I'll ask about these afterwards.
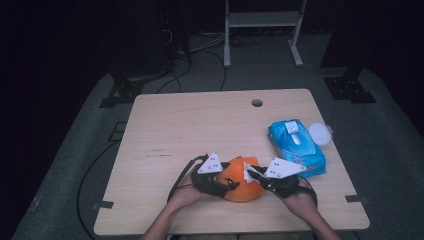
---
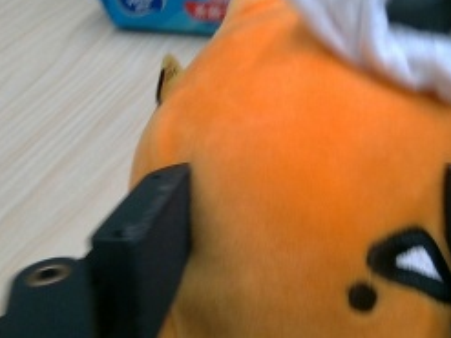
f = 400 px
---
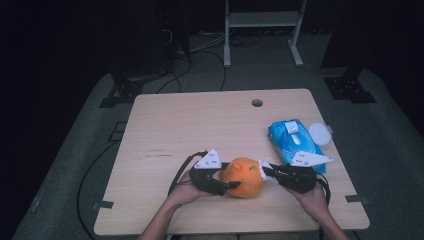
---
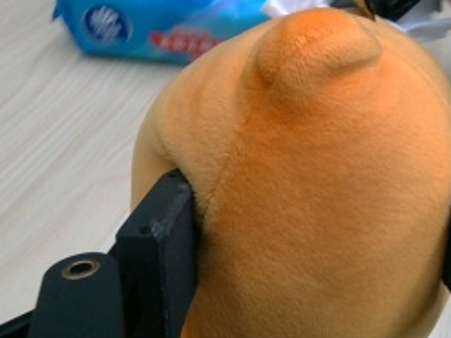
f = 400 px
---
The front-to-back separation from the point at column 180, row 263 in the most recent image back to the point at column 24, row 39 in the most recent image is 267 mm.
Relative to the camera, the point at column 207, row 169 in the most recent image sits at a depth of 83 mm.
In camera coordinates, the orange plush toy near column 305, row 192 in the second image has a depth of 93 mm.
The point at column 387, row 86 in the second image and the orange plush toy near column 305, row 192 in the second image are 36 mm apart.
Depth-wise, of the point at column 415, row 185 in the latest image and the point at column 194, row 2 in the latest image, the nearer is the point at column 415, row 185 in the latest image.
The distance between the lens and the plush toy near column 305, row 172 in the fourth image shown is 73 mm.
